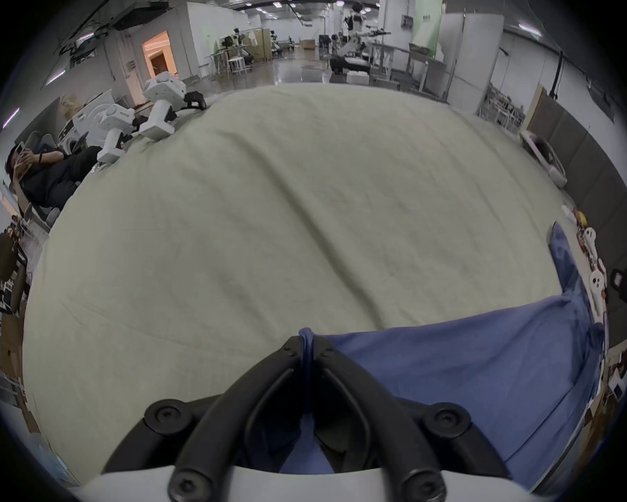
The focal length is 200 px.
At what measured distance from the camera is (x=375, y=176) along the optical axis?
0.737 ft

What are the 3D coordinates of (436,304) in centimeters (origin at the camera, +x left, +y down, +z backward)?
(-10.6, 4.5, -14.4)

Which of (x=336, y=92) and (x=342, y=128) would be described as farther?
(x=336, y=92)

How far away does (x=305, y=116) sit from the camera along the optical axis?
326 millimetres

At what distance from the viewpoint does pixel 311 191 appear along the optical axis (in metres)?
0.208

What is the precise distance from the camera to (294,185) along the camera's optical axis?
0.697ft

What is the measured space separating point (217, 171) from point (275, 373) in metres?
0.255

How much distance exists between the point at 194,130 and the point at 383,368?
520 mm

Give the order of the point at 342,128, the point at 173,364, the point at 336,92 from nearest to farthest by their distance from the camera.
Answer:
the point at 173,364 < the point at 342,128 < the point at 336,92

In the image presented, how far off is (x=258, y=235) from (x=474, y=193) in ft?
1.010

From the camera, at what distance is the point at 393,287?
0.500 ft

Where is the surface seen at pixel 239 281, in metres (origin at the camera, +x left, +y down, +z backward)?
(0.061, 0.025, -0.154)

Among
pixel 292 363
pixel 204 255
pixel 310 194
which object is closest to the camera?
pixel 292 363

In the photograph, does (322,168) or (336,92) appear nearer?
(322,168)

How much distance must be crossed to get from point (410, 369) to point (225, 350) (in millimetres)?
139

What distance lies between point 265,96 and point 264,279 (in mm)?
537

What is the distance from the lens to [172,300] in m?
0.143

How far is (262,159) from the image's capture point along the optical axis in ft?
0.798

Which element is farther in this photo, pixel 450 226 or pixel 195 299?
pixel 450 226

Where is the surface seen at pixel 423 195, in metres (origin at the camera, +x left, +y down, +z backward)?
(-0.136, -0.069, -0.211)

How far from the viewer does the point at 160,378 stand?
0.351ft

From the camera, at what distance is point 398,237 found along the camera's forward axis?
17.8 centimetres

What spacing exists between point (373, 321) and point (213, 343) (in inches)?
4.88
